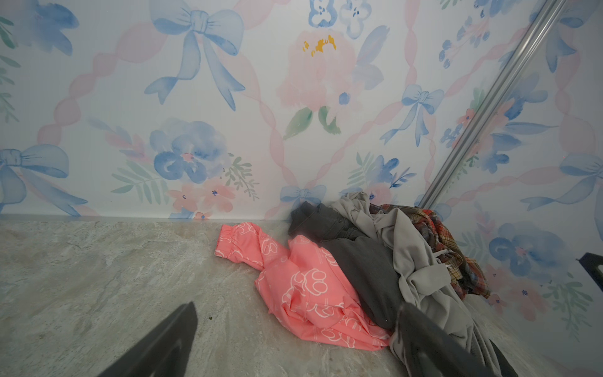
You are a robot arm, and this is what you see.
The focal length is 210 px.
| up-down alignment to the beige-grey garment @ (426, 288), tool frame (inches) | 8.1 down |
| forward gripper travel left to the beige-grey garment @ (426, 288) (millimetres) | 187 |
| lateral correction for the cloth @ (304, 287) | right |
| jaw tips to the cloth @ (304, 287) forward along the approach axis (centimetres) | 17.9 |
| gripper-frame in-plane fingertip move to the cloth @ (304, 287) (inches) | 0.6 to the right; 7.6 down |
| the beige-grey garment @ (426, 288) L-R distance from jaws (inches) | 8.7 to the right |
